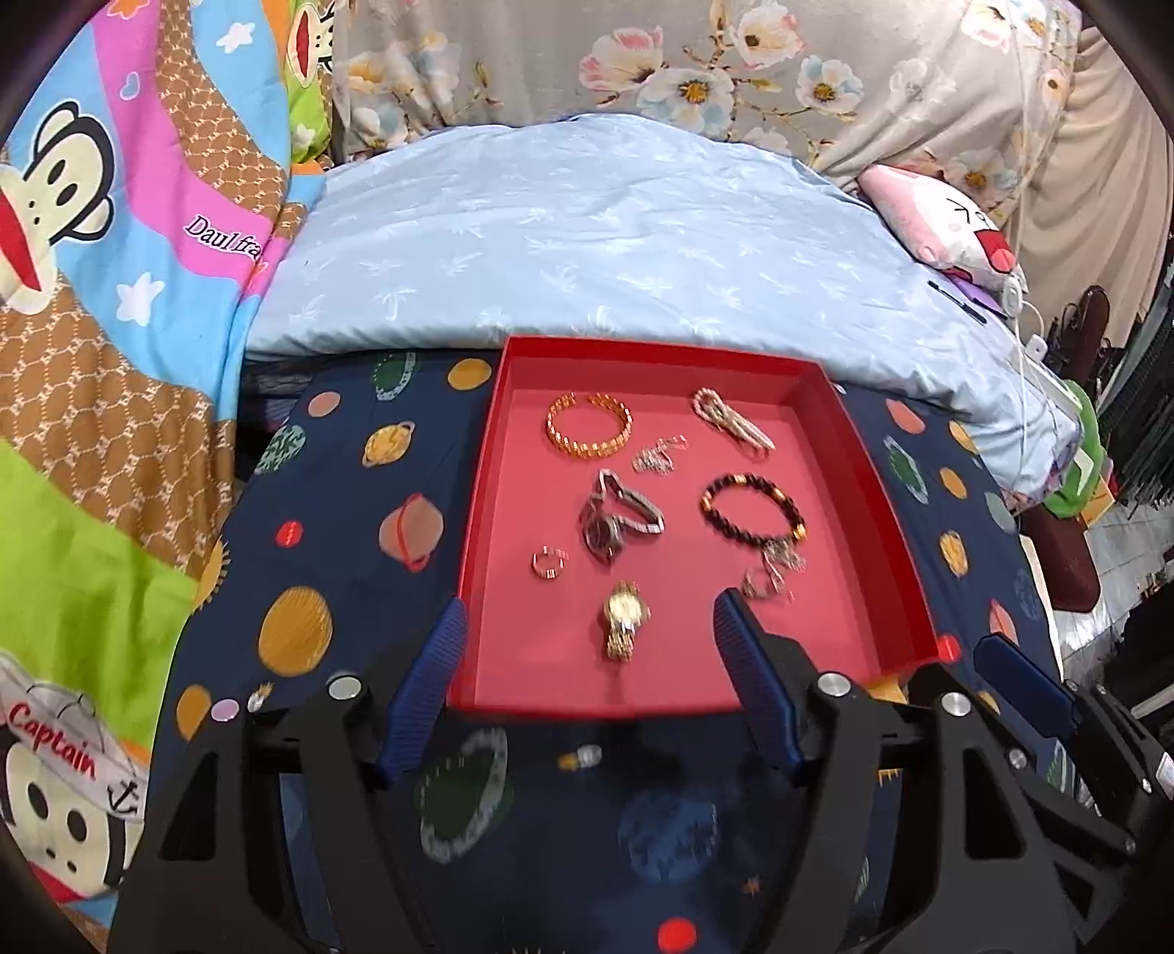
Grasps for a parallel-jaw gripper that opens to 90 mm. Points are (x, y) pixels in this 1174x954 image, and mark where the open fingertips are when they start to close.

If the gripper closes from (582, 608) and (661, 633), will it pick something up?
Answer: Yes

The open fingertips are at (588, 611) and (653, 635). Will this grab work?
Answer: Yes

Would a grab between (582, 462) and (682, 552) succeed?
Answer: Yes

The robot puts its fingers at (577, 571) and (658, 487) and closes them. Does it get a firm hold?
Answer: Yes

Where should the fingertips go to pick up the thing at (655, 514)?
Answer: [[564, 510], [679, 533]]

